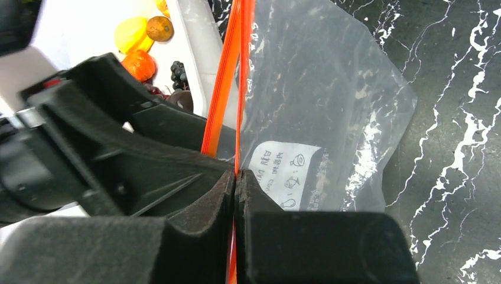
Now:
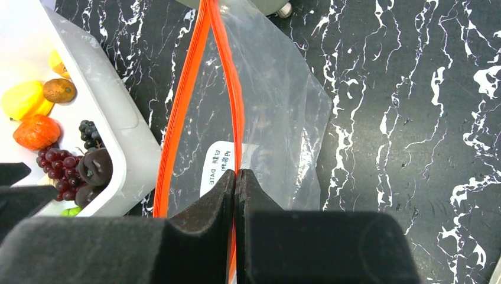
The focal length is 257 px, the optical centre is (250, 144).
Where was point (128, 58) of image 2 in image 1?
[226, 1]
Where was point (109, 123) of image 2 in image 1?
[197, 66]
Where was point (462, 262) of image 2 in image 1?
out of view
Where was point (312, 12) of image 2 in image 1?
out of view
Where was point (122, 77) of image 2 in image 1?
[217, 20]
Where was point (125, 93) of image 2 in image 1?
[217, 37]
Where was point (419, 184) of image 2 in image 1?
out of view
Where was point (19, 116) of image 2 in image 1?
[126, 50]
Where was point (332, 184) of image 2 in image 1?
[434, 187]
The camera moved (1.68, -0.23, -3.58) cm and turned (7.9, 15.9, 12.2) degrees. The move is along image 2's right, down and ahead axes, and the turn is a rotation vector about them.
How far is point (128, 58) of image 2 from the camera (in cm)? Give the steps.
Same point in image 1: (226, 1)
Lens distortion: small
Corrected for the turn = (226, 1) rotated by (-7.9, -15.9, -12.2) degrees = (127, 51)
Shift in y = 51 − 58 = -7 px, too small to triangulate
Estimated depth ≈ 52.5 cm
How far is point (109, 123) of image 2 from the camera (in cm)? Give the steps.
Same point in image 1: (197, 66)
Lens distortion: small
Corrected for the turn = (197, 66) rotated by (-7.9, -15.9, -12.2) degrees = (106, 119)
Shift in y = 119 − 123 = -4 px, too small to triangulate
Estimated depth ≈ 35.6 cm
